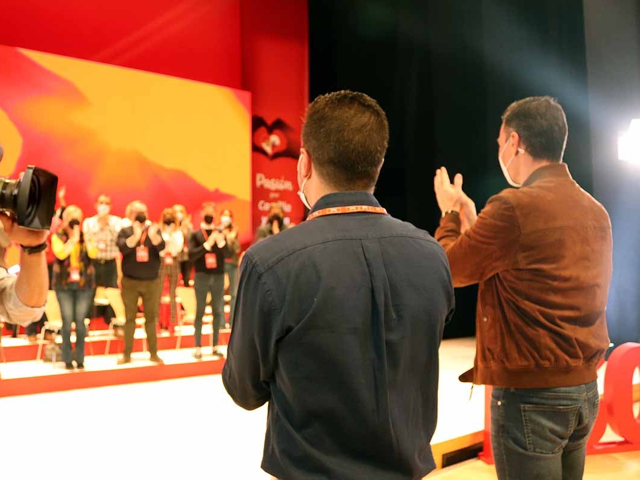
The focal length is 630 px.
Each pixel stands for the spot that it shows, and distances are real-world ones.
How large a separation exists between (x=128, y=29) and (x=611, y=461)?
25.0 ft

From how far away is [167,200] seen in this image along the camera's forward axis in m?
8.31

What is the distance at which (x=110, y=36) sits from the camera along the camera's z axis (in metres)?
8.25

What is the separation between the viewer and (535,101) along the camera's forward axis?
1.67 m

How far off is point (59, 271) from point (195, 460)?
2821 mm

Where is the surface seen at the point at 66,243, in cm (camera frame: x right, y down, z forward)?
(-228, 3, 561)

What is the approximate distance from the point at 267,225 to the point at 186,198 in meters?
1.99

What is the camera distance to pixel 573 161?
6938 mm

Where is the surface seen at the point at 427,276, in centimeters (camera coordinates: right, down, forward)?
(19, 7, 111)

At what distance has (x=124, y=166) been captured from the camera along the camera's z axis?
25.9 ft

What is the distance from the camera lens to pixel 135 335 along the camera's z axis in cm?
723

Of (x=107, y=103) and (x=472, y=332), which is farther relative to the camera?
(x=472, y=332)

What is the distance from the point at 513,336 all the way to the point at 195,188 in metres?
7.29

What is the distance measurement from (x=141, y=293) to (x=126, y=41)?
4.07m

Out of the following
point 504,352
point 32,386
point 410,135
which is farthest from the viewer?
point 410,135

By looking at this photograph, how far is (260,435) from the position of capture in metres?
4.05

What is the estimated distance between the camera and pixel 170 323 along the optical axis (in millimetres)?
7488

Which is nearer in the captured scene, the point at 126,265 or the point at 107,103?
the point at 126,265

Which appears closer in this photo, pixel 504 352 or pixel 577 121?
pixel 504 352

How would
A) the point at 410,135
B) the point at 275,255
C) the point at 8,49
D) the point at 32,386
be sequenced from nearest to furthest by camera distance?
the point at 275,255, the point at 32,386, the point at 8,49, the point at 410,135

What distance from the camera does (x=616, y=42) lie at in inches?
262

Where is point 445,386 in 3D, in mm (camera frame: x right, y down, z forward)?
(1105, 1288, 5548)

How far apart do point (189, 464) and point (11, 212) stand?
2.60 metres
